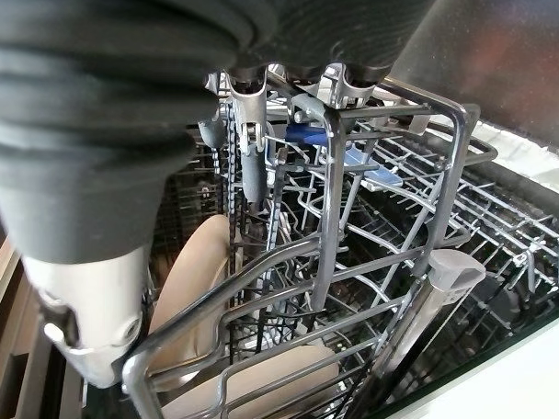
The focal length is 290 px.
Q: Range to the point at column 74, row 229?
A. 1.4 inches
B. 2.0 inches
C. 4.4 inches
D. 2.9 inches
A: B. 2.0 inches
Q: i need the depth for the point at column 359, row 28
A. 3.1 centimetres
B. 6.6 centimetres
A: B. 6.6 centimetres
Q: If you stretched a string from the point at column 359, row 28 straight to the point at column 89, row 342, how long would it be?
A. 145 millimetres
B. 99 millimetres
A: B. 99 millimetres
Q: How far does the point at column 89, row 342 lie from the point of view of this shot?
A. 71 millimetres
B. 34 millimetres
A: A. 71 millimetres
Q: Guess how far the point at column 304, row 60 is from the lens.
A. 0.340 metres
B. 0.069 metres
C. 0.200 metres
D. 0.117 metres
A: B. 0.069 metres
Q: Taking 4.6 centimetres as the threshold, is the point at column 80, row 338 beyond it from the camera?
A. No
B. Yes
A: B. Yes
